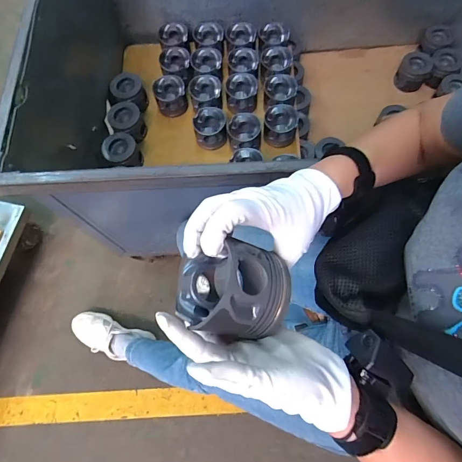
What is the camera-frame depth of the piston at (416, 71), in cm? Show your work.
Edges: (422, 52), (404, 92)
Actual span parallel to the image plane ≈ 13.8 cm
Span in the image = √((422 − 404)² + (92 − 52)²) = 44 px
Focal length ≈ 330 px
Distance from the camera = focal length × actual span / span in the image = 330 × 13.8 / 44 = 103.5 cm
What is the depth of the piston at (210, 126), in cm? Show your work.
Edges: (210, 106), (210, 150)
Actual span parallel to the image plane ≈ 11.9 cm
Span in the image = 150 − 106 = 44 px
Distance from the camera = focal length × actual span / span in the image = 330 × 11.9 / 44 = 89.2 cm
